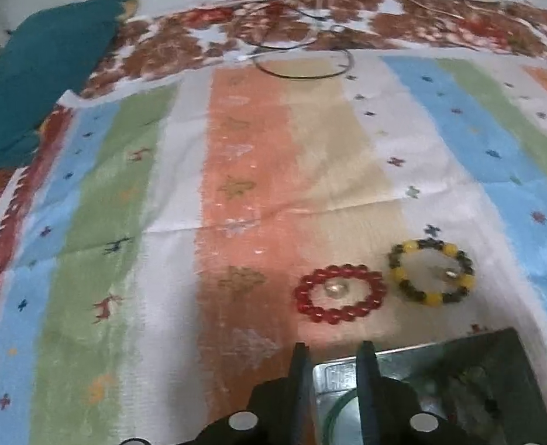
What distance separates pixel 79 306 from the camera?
32.0 centimetres

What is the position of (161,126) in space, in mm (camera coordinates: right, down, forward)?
(-174, -149, 523)

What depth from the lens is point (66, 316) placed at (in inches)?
12.36

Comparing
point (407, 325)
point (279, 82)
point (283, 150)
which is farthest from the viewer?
point (279, 82)

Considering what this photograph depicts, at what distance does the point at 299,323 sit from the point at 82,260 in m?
0.253

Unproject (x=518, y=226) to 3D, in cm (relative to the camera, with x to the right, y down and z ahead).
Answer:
(25.7, -0.2, 31.8)

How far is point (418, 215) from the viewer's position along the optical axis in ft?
1.134

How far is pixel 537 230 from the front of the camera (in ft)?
1.023

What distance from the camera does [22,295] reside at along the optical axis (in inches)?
13.50

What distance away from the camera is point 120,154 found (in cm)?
49.2

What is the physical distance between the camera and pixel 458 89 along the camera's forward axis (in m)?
0.531

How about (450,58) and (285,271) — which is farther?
(450,58)

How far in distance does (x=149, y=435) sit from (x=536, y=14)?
4.304ft

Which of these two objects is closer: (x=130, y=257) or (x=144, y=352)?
(x=144, y=352)

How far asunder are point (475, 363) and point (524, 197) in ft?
0.778

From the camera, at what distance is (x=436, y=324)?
0.870 ft

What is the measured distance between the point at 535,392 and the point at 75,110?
2.650 feet

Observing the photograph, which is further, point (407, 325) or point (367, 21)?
point (367, 21)

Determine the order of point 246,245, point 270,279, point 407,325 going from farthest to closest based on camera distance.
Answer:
point 246,245, point 270,279, point 407,325

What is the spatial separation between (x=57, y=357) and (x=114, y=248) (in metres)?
0.131

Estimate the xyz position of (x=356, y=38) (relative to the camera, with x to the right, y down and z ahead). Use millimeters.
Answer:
(163, -403, 695)

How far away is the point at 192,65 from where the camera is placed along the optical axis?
2.235ft

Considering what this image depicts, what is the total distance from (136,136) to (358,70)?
1.262 ft
